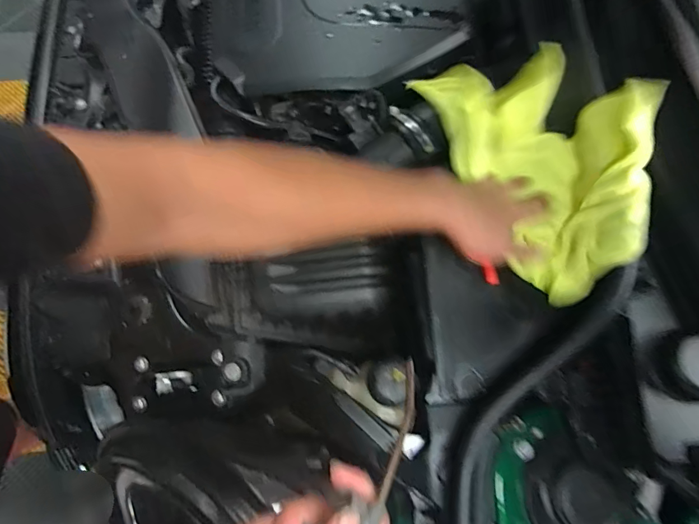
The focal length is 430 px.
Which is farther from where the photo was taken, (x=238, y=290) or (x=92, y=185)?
(x=238, y=290)

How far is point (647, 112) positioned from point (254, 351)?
0.51 metres

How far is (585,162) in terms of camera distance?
0.51 m

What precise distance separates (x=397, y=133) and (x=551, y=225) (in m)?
0.22

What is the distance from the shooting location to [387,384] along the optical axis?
48.2 centimetres

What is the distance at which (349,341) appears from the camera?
0.57 meters

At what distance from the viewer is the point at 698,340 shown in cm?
47.1

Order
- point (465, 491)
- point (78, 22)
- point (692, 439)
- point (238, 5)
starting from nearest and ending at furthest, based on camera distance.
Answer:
1. point (465, 491)
2. point (692, 439)
3. point (238, 5)
4. point (78, 22)

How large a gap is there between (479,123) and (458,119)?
2.6cm

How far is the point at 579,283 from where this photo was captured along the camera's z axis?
0.47 meters

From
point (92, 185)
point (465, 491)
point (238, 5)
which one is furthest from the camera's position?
point (238, 5)

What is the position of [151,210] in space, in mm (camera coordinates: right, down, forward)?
(-117, -30, 254)

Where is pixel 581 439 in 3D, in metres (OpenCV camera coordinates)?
(0.251, 0.192, 0.467)

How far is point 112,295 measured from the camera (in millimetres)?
607

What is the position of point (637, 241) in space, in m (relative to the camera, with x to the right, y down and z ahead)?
(0.297, -0.022, 0.444)

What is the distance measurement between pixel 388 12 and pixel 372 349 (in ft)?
1.54

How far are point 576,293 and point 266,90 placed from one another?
18.36 inches

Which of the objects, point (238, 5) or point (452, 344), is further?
point (238, 5)

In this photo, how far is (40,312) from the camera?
62.2 cm

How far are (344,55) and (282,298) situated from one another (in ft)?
1.11

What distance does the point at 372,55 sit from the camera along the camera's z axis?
0.58 m

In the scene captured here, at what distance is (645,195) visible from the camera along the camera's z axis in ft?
1.49
